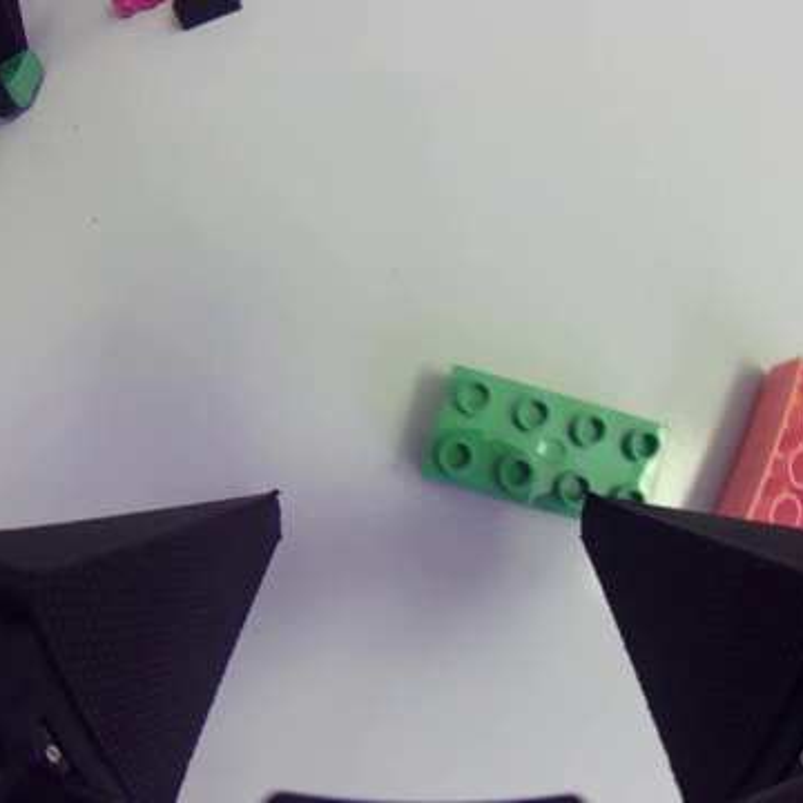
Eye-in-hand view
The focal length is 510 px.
Question: Measure the width of the long green brick at pixel (545, 438) from the image.
Answer: ~31 mm

Question: what's the real distance the long green brick at pixel (545, 438) to the orange brick at pixel (797, 449)
Answer: ~82 mm

